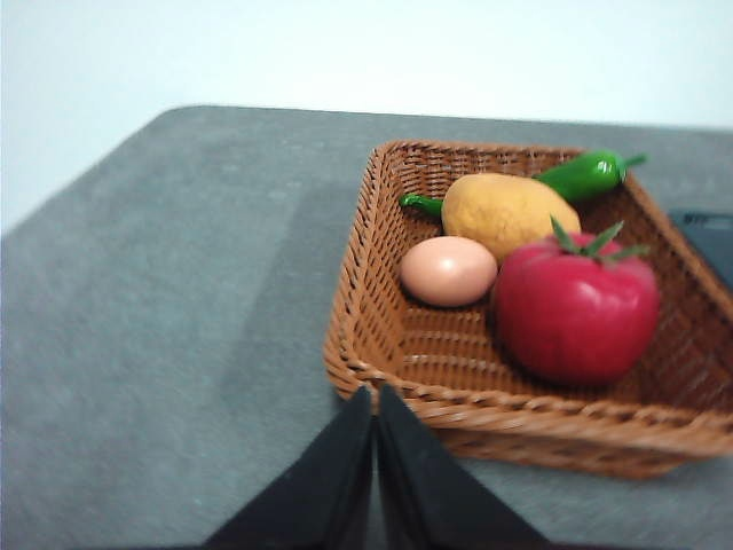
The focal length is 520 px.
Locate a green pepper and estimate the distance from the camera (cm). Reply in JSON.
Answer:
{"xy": [585, 175], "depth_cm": 37.2}

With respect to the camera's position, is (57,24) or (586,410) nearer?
(586,410)

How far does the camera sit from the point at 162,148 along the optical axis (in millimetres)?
568

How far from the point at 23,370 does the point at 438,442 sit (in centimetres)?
27.5

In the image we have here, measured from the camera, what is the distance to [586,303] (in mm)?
234

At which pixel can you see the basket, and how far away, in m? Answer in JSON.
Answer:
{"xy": [378, 344], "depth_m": 0.265}

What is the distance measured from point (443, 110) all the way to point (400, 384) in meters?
0.585

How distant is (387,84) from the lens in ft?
2.282

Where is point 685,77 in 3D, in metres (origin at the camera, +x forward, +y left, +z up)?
(0.676, -0.402, 0.257)

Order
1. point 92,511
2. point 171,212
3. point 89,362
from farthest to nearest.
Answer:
point 171,212, point 89,362, point 92,511

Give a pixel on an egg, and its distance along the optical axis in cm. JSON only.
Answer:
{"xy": [449, 270], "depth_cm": 30.5}

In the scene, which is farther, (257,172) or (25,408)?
(257,172)

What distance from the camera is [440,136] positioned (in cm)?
64.3

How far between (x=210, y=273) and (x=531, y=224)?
0.220 m

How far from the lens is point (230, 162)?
54.2 centimetres

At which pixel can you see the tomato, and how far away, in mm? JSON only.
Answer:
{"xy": [575, 309], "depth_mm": 236}

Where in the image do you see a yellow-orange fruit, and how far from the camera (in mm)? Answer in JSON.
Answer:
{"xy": [507, 212], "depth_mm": 330}

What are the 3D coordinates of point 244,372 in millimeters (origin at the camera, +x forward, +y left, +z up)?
(287, 72, -54)

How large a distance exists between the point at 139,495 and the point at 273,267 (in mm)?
185

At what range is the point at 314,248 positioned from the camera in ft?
1.319

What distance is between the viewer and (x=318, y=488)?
3.12 inches

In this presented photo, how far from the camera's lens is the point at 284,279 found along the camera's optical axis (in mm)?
365
